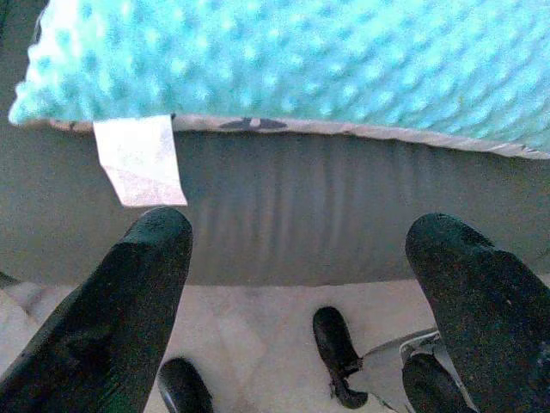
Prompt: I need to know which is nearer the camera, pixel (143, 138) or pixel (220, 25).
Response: Pixel (220, 25) is closer.

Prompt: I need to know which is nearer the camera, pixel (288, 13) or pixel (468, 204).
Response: Pixel (288, 13) is closer.

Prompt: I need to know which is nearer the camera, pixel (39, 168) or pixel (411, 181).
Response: Pixel (39, 168) is closer.

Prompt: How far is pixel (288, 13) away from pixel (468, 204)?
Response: About 0.25 m.

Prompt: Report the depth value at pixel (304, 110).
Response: It's 0.20 m away.

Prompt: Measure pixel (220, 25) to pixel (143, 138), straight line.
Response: Approximately 0.07 m.

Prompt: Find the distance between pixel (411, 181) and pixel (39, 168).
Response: That's roughly 0.29 m.

